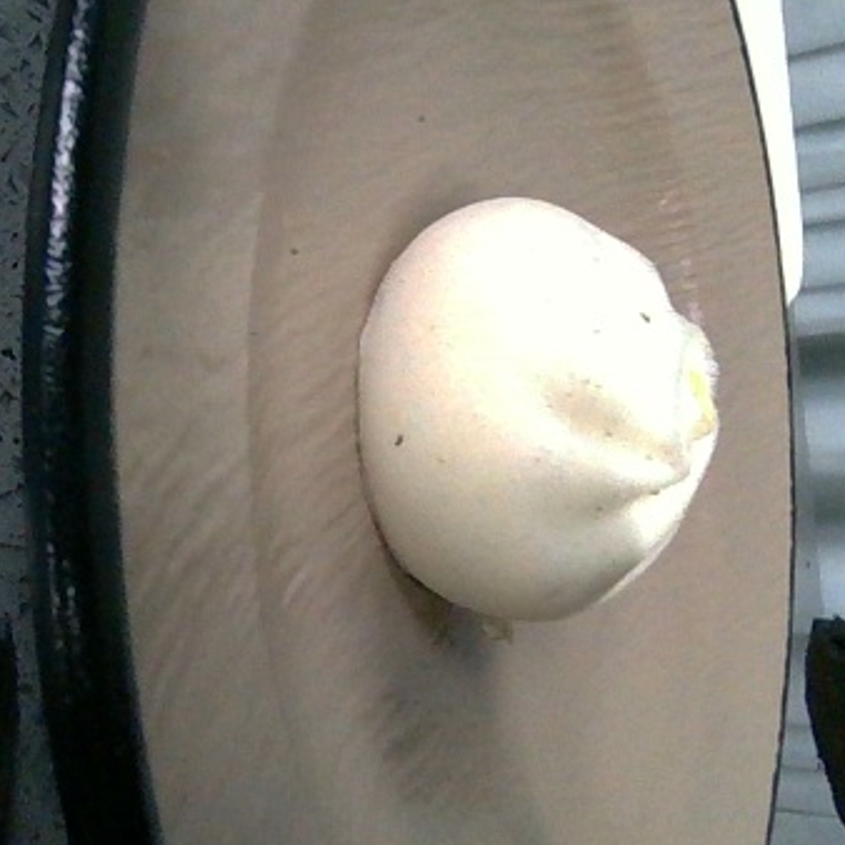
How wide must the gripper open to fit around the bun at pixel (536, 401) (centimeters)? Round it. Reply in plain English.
The estimated width of the bun at pixel (536, 401) is 5 cm.
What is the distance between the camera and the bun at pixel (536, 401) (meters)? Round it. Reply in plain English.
The range from the camera to the bun at pixel (536, 401) is 0.11 m.
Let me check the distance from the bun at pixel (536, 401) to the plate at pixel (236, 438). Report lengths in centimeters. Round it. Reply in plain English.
As the crow flies, the bun at pixel (536, 401) to the plate at pixel (236, 438) is 4 cm.
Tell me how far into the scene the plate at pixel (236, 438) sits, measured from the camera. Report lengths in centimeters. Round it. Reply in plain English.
From the viewpoint of this photo, the plate at pixel (236, 438) is 8 cm away.
